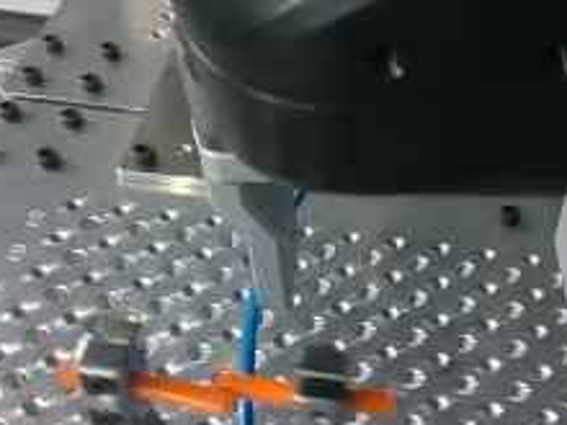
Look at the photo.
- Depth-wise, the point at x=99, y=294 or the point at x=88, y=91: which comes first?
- The point at x=99, y=294
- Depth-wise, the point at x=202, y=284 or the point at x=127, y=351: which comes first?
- The point at x=127, y=351
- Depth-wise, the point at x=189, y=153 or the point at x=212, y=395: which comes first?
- The point at x=212, y=395
